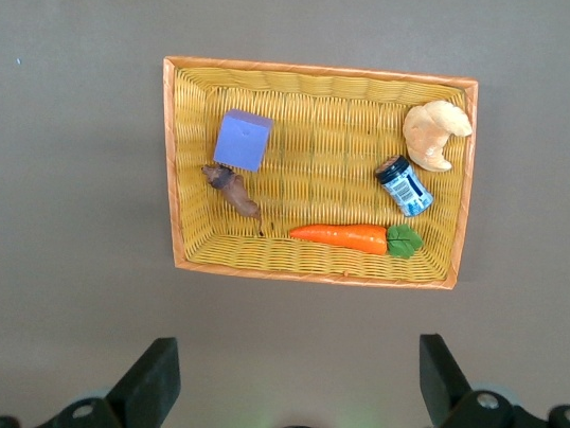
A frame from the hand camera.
How far ahead, along the approach direction, is the purple cube from the gripper fingers? Use inches. Answer in a sentence.
=> Counting only the direction the gripper points, the purple cube is ahead of the jaw tips by 14.6 inches.
Estimate how far the basket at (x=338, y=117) sits to the left or right of the gripper tips. Use inches. Answer in a sentence.
=> The off-center distance of the basket from the gripper centerline is 1.2 inches to the right.
How far is the small blue-white can in front of your fingers, counting only the gripper's forward direction? Use inches. Answer in a sentence.
=> For the fingertips to be even with the small blue-white can, the arm must advance 15.5 inches.
In the image, to point at the purple cube, up or down for the end effector? Answer in a sentence.
=> In the wrist camera image, pointing straight at the purple cube requires the gripper to move up.
Across and up/down, how far is the small blue-white can from where the TCP is pointing? Use inches. Answer in a sentence.
=> The planar move that aligns the end effector with the small blue-white can is 4.2 inches to the right and 1.5 inches up.
